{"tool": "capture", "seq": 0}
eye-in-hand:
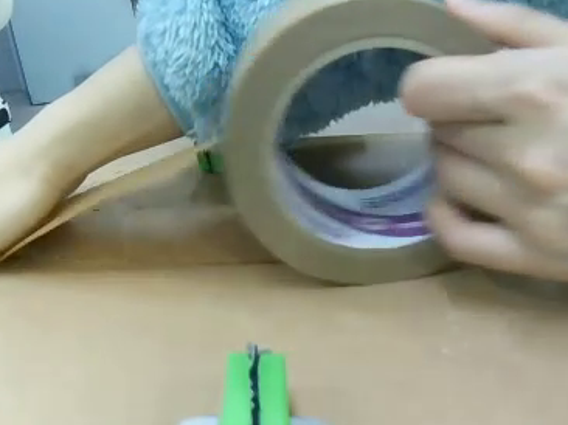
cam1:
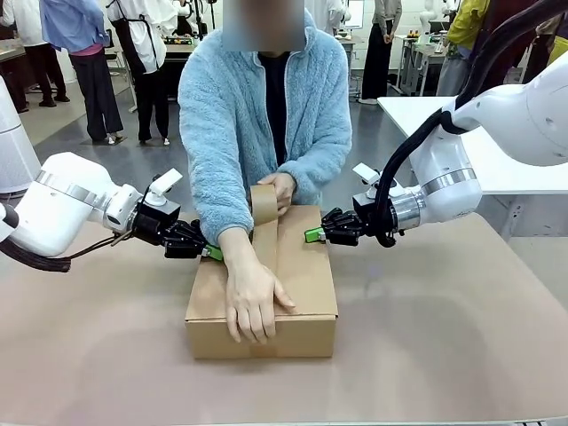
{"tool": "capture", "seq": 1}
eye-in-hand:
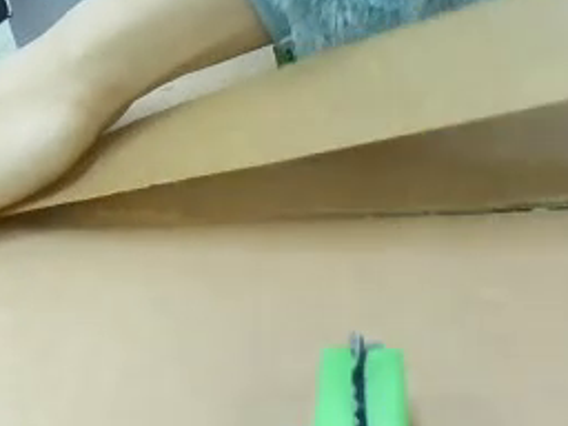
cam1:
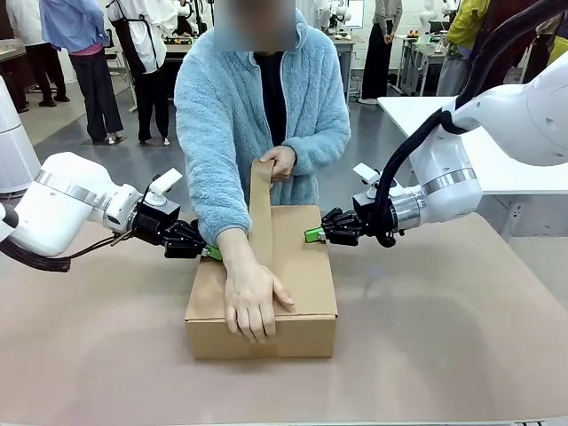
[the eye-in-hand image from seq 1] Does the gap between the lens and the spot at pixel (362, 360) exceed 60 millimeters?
Yes

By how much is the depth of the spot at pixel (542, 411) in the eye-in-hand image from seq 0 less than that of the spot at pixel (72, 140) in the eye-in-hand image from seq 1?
95 millimeters

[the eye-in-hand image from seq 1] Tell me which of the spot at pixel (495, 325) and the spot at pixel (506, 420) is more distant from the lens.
The spot at pixel (495, 325)

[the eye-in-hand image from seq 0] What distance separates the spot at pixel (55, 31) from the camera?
About 3689 millimeters

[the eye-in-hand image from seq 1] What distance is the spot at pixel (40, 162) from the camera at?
About 240 millimeters

